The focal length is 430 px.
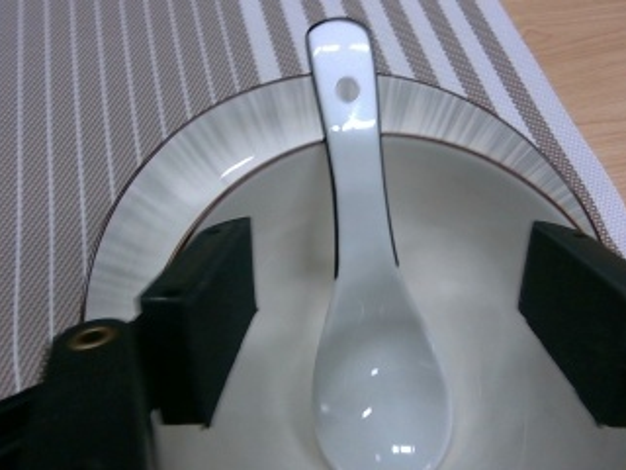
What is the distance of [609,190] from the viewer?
0.192 metres

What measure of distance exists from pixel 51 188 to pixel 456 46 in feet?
0.713

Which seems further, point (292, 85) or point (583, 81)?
point (583, 81)

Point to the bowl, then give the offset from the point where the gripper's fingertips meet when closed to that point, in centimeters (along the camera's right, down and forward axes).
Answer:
[180, 167], offset (-7.1, -3.4, 5.9)

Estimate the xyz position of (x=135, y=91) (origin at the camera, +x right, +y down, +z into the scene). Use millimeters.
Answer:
(-89, -73, 223)

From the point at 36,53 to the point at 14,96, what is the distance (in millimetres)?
29

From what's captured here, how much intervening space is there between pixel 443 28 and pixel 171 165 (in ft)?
0.565

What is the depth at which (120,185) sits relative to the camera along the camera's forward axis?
7.89 inches

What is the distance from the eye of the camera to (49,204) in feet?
0.644

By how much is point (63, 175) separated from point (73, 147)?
15 millimetres

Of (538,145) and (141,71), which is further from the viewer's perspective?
(141,71)

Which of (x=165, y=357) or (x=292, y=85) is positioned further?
(x=292, y=85)

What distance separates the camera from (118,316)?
15.0 centimetres

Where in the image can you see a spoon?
(366, 294)

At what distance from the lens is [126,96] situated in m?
0.221

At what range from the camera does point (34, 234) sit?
0.191 m

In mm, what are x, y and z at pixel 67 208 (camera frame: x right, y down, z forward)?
(-107, -12, 196)

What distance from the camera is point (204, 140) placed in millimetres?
174

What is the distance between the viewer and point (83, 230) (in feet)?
0.627
